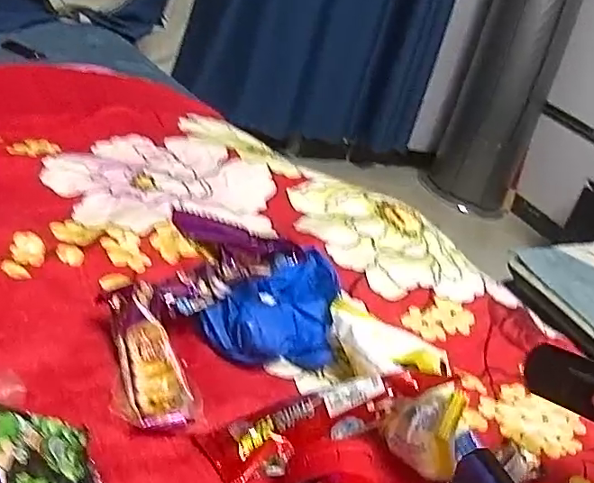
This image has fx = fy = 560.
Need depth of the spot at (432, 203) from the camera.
2.34 metres
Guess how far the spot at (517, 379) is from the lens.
0.32 metres
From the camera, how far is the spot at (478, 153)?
2.37 metres
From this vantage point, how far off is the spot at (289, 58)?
1.95 metres
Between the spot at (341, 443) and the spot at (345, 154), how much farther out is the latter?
2.22 metres
